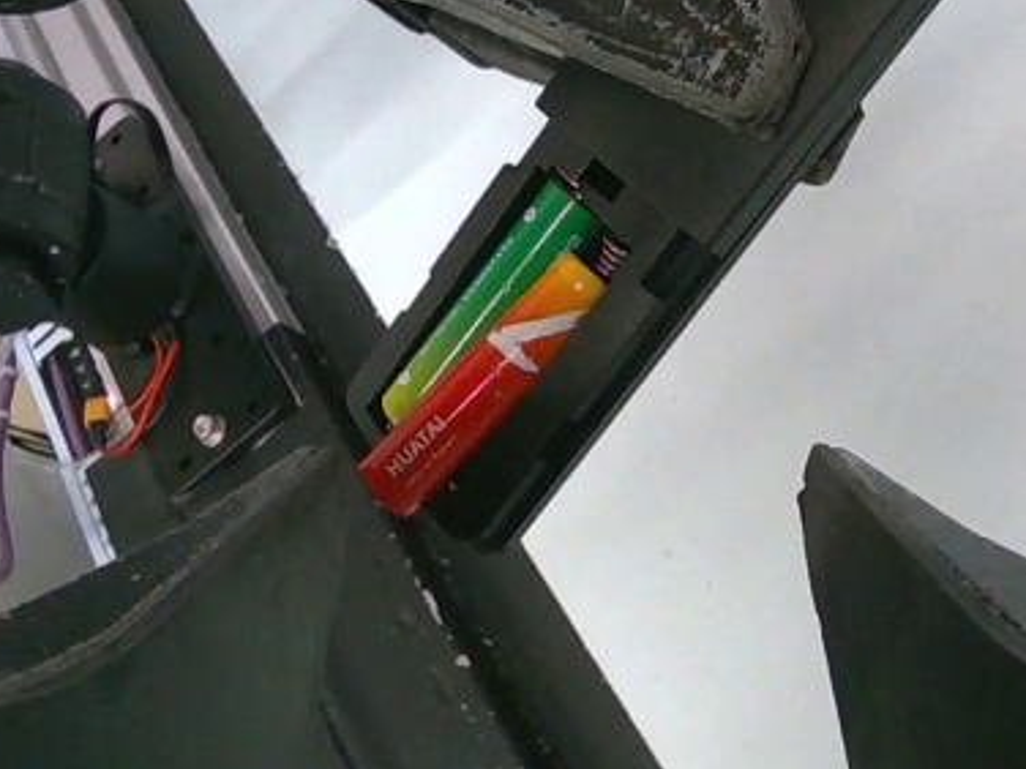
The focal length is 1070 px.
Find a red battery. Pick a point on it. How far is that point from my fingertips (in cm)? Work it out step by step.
Where the fingertips would meet: at (570, 468), depth ≈ 14.9 cm
Red battery: at (418, 456), depth ≈ 14.9 cm
Forward = object depth − fingertip depth = 14.9 − 14.9 = 0.0 cm
Right of the fingertips ≈ -2.1 cm
Down from the fingertips ≈ -0.2 cm
Distance = √(forward² + right² + down²) = √(0.0² + (-2.1)² + (-0.2)²) = 2.1 cm
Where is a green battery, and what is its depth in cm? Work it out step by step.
Pixel: (558, 224)
Edges: (403, 417), (577, 199)
Apparent size = √((577 − 403)² + (417 − 199)²) = 279 px
Actual size ≈ 4.1 cm
Depth = focal length × actual size / apparent size = 1070 × 4.1 / 279 = 15.7 cm
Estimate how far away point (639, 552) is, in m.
0.385
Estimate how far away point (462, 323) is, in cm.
15.7
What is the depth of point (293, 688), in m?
0.123
